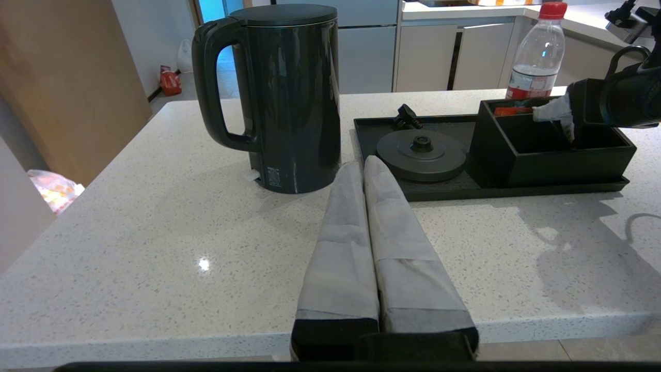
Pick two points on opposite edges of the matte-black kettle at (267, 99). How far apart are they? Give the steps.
True size ≈ 17.1 cm
Endpoints: (198, 101), (338, 97)
Size in pixels = sqrt((338 - 198)^2 + (101 - 97)^2) = 140 px
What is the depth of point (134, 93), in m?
2.562
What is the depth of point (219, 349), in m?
0.317
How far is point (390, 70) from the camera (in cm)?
188.8
